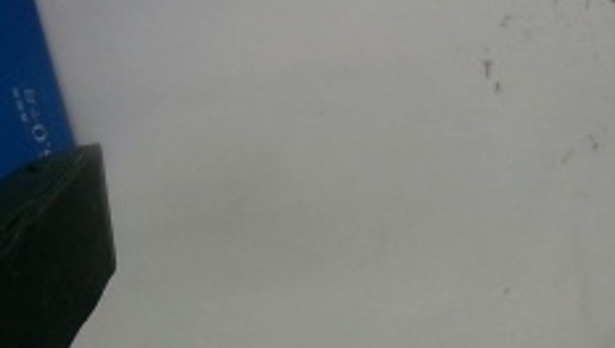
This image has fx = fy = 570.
i need the depth for the surface at x=162, y=272
(in millimetres) Roughly is fine. Reply in plain English.
About 274 millimeters from the camera.
How much extra depth does the surface at x=220, y=320 have over the surface at x=397, y=61 in millimetres? Roughly is fine. Reply in plain English.
The gap is 39 millimeters.
Can you estimate how far the surface at x=230, y=199 is from the surface at x=397, y=61 in millimetres? Roughly is fine. Reply in plain English.
Looks like 97 millimeters.
